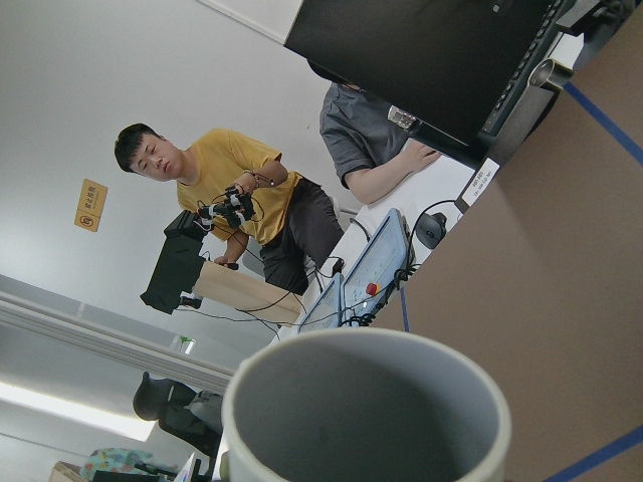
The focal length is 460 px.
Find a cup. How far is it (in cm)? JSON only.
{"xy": [343, 404], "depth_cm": 17.3}
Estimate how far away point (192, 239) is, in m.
1.54
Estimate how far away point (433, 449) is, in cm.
16.4
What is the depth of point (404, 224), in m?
1.16
